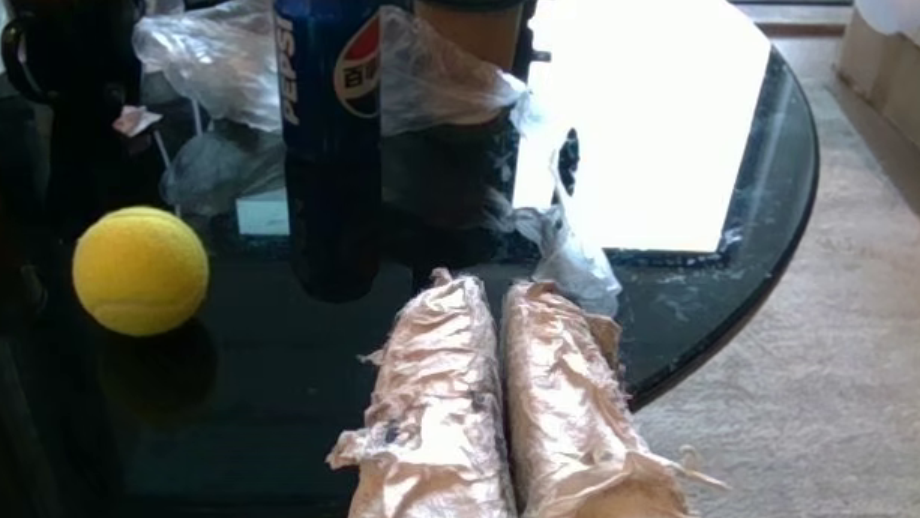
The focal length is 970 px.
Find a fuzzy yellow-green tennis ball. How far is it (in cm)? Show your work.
Position in the image: (137, 255)
Endpoints: (72, 271), (207, 271)
Apparent size = 207 - 72 = 135 px
Actual size: about 6.7 cm
Distance from the camera = focal length * actual size / apparent size = 970 * 6.7 / 135 = 48.1 cm
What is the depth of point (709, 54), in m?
0.79
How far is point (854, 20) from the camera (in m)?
1.66
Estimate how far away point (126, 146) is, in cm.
66.3
